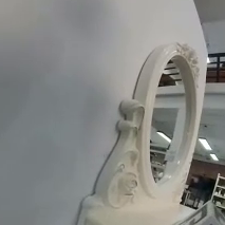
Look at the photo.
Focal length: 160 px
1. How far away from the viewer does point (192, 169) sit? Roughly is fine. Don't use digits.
Five hundred ninety-six centimetres.
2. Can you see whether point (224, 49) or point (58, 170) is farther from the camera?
Point (224, 49).
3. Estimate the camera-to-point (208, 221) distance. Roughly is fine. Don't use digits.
Eleven centimetres.
